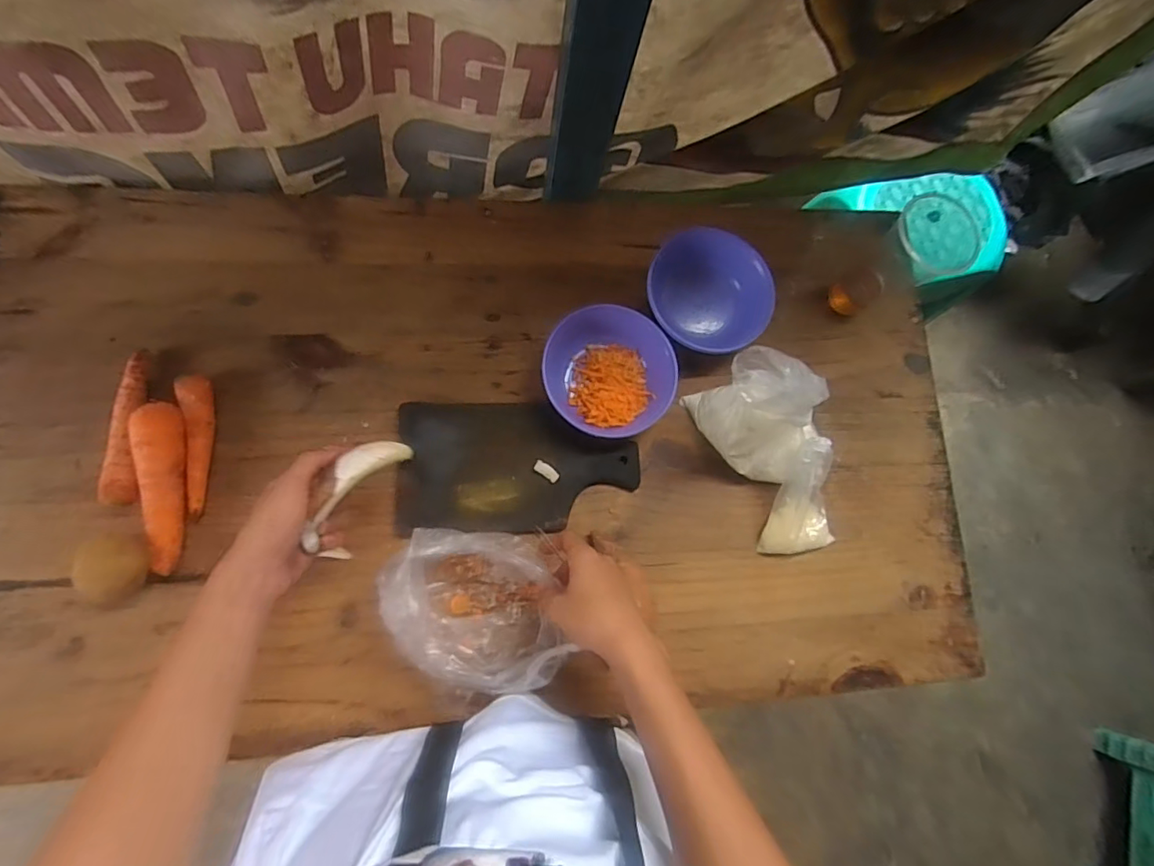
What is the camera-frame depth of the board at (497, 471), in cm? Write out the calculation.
Edges: (398, 469), (640, 472)
Physical size across the view ≈ 26.1 cm
Apparent size = √((640 − 398)² + (472 − 469)²) = 242 px
Focal length ≈ 550 px
Distance = focal length × physical size ÷ apparent size = 550 × 26.1 ÷ 242 = 59.3 cm
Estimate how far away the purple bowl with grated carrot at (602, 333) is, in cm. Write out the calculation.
Edges: (541, 370), (679, 370)
Physical size across the view ≈ 15.5 cm
Apparent size = 679 − 541 = 138 px
Distance = focal length × physical size ÷ apparent size = 550 × 15.5 ÷ 138 = 61.8 cm
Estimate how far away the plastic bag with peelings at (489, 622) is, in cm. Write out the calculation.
Edges: (377, 581), (558, 581)
Physical size across the view ≈ 17.9 cm
Apparent size = 558 − 377 = 181 px
Distance = focal length × physical size ÷ apparent size = 550 × 17.9 ÷ 181 = 54.4 cm
